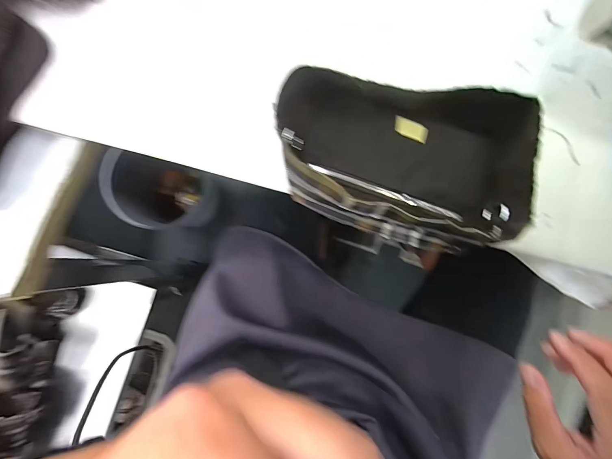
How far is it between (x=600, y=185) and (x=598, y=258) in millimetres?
77

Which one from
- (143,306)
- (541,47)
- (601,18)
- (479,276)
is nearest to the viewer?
(601,18)

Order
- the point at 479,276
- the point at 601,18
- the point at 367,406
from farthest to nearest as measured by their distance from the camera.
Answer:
the point at 479,276 → the point at 367,406 → the point at 601,18

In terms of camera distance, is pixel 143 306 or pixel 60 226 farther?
pixel 143 306

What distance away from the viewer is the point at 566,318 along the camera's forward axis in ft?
1.830

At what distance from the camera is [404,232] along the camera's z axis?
29.1 cm

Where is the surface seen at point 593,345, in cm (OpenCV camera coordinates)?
(23.0, 9.3, 24.4)

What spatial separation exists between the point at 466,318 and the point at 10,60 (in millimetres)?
674

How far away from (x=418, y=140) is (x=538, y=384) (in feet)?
0.786

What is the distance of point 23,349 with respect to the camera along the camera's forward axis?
48.3cm

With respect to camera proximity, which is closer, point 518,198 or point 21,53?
point 518,198

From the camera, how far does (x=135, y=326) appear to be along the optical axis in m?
0.550

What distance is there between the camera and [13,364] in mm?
471

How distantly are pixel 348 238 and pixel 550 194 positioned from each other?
71.5cm

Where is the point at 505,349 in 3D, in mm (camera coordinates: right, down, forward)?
(310, 186, 474)

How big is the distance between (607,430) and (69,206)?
0.507m

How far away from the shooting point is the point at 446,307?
1.839 feet

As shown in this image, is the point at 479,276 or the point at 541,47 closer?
the point at 541,47

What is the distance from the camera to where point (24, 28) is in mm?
279

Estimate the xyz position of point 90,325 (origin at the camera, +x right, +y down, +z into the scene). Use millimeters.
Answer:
(-388, 172, 548)

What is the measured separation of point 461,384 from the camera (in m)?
0.429

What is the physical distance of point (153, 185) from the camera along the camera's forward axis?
97.8 cm

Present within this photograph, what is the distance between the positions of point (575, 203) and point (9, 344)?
0.790 metres
